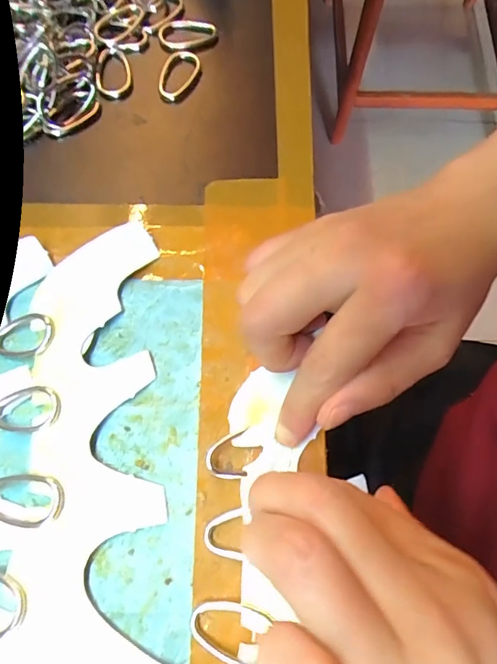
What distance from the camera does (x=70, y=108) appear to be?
248mm

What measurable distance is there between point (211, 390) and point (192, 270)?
0.059 meters

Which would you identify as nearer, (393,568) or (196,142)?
(393,568)

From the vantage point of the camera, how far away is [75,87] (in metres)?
0.240

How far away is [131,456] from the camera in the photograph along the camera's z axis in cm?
19.0

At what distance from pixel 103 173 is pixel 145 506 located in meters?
0.173

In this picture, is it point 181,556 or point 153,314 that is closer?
point 181,556

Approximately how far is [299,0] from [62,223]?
0.594ft

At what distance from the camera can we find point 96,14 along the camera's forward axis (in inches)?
10.34

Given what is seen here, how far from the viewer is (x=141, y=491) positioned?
0.184m

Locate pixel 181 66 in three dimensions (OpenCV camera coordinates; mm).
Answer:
(-38, -151, 256)

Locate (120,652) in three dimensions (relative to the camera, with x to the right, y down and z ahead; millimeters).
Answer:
(-47, 119, 166)

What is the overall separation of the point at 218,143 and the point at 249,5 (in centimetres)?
10.0

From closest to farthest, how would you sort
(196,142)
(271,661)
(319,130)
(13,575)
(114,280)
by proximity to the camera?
(271,661)
(13,575)
(114,280)
(196,142)
(319,130)

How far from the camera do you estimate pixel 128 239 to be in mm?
214

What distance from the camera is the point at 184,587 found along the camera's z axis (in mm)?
175

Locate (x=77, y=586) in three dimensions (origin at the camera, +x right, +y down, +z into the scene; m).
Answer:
(-0.065, 0.097, 0.171)

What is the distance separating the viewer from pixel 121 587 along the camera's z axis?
17.4cm

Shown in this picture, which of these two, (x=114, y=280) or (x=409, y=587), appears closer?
(x=409, y=587)

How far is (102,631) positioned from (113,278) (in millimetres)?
143

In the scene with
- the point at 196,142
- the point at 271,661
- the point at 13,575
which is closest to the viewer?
the point at 271,661

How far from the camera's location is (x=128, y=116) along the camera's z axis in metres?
0.245
